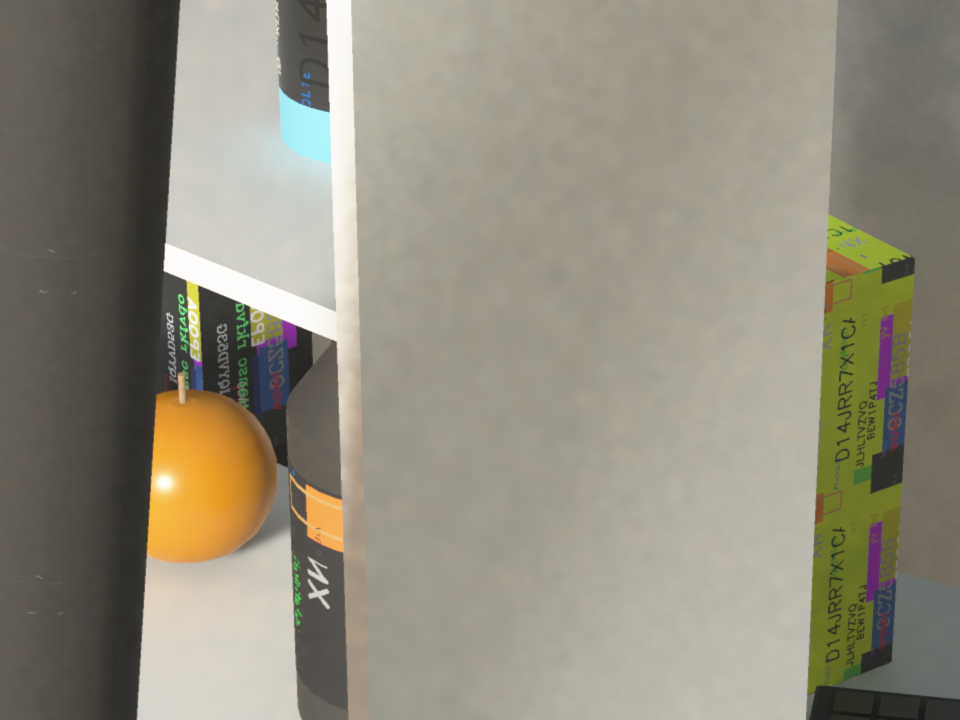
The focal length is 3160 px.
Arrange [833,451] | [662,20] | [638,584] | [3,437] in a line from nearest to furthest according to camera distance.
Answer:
1. [3,437]
2. [662,20]
3. [638,584]
4. [833,451]

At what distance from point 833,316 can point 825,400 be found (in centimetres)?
3.8

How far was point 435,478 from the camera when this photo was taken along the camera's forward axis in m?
0.81

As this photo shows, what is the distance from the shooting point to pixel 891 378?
1.32 meters

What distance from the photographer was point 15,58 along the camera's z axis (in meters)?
0.57

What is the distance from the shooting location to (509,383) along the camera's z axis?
816 millimetres

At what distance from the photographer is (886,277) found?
1292 mm

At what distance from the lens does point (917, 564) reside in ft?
5.79

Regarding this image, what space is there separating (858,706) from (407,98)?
0.63m

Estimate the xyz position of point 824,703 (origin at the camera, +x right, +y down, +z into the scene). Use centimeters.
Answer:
(14.5, 14.4, 132.8)

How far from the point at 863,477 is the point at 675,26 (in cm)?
53.4

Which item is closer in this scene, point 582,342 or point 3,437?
point 3,437

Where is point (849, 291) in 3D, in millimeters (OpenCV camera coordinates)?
(150, -28, 1283)

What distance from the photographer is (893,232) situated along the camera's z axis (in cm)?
169.0

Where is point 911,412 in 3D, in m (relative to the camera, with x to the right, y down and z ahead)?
(0.236, 0.029, 1.728)

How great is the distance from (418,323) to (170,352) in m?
0.54

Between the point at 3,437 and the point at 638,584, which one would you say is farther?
the point at 638,584

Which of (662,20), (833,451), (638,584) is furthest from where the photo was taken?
(833,451)

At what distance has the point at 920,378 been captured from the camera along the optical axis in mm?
1717

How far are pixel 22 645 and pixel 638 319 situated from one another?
26.2 centimetres

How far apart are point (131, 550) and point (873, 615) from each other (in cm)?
76.8

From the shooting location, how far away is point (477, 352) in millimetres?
803

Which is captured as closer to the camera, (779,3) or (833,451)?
(779,3)
